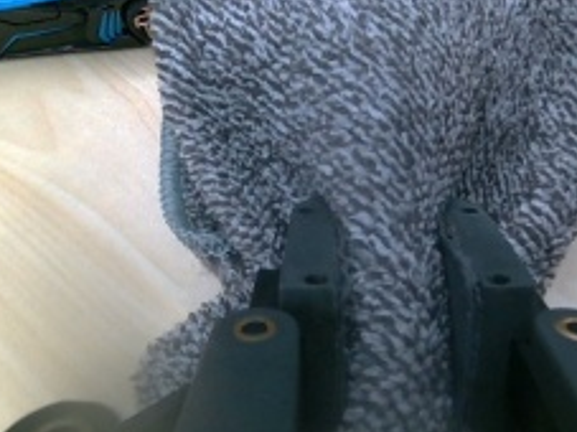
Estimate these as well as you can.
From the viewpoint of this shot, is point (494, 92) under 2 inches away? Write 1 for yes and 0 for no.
0
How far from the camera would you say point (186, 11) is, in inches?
4.2 inches
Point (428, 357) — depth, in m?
0.084 meters
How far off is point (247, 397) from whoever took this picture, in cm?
5.8 centimeters
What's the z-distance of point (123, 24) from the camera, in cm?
19.1 centimeters
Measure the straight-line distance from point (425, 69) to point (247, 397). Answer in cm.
6.9 centimeters
